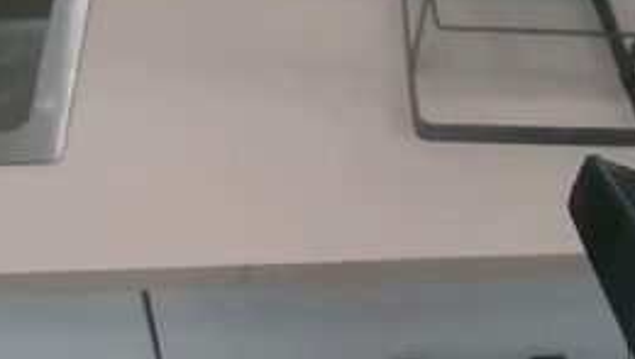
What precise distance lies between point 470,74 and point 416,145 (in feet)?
0.209

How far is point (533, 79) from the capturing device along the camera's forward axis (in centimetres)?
44.0

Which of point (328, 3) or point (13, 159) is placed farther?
point (328, 3)

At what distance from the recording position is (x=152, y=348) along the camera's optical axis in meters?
0.403

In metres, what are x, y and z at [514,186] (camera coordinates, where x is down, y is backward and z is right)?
(0.004, -0.386, 0.091)

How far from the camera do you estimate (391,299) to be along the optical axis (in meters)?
0.390

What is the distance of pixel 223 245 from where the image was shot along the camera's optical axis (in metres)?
0.348

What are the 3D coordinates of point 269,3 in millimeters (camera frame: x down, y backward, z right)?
(-103, -477, -29)

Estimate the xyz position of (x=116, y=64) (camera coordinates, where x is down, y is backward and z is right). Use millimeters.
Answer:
(-62, -429, -110)

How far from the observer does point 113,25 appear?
0.454m

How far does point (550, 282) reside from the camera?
0.394 metres

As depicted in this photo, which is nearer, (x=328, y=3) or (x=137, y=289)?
(x=137, y=289)

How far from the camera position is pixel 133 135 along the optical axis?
0.392 m

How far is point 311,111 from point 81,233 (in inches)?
5.32

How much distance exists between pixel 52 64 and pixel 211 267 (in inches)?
6.42

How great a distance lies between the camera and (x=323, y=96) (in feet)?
1.385

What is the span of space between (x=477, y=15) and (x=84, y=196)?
0.252 m

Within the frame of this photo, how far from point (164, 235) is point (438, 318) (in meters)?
0.150

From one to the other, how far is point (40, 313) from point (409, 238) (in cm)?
17.6

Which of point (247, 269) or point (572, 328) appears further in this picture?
point (572, 328)

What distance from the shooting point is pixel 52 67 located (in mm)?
421
